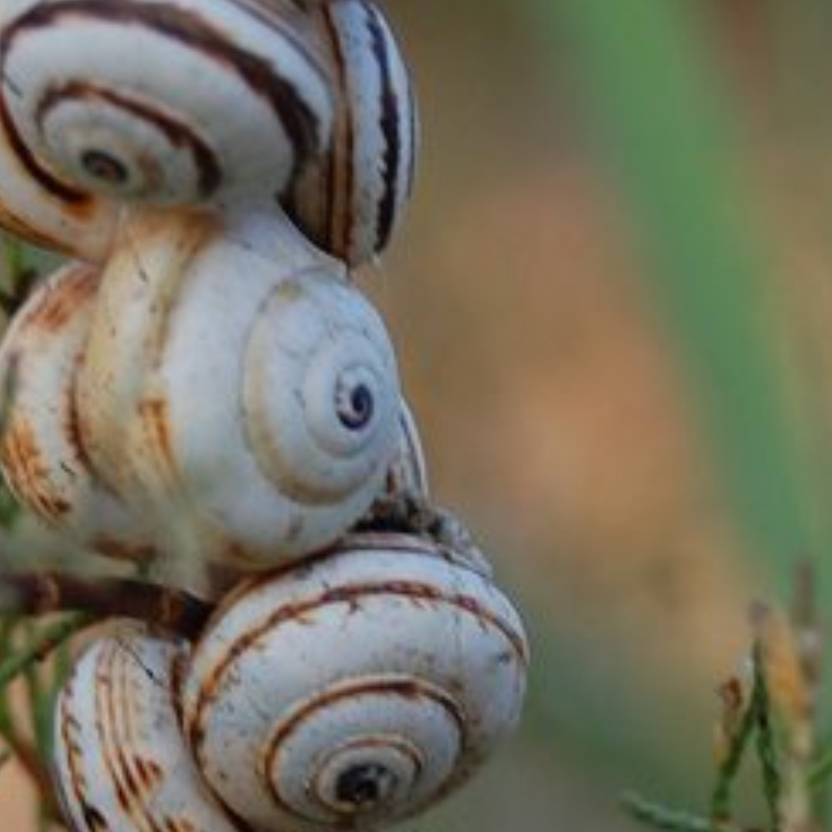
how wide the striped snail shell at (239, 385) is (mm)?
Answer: 14 mm.
